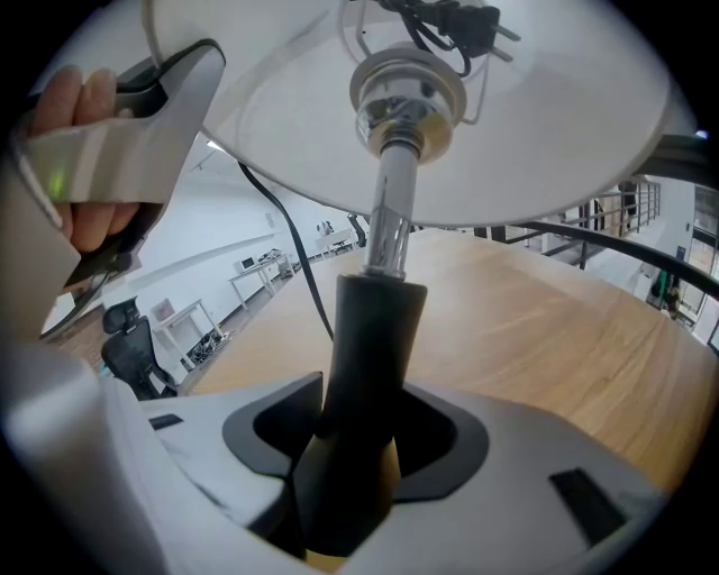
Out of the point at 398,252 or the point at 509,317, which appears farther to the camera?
the point at 509,317

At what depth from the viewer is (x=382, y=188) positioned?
7.0 cm

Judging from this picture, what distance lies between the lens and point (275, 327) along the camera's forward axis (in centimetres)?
37.5

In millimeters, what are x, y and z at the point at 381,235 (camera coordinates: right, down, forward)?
(9, -21, 70)

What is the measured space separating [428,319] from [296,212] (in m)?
5.27

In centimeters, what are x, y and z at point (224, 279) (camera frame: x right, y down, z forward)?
(-281.7, -13.0, 297.1)

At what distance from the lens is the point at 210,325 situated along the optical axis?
242.7 centimetres

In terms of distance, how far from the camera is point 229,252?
3226 mm

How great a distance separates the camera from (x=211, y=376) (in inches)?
9.76

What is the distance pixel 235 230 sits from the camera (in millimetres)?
3447

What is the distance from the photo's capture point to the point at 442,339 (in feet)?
0.67

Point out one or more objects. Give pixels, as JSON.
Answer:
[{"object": "metal socket", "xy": [406, 84]}]

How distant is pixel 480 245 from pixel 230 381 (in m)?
0.72

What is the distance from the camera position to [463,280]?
31.7cm

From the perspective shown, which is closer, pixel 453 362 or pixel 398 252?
pixel 398 252

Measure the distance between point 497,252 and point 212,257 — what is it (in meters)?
4.09

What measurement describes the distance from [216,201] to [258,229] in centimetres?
154.0

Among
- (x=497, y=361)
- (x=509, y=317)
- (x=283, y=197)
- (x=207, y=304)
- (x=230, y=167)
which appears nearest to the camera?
(x=497, y=361)
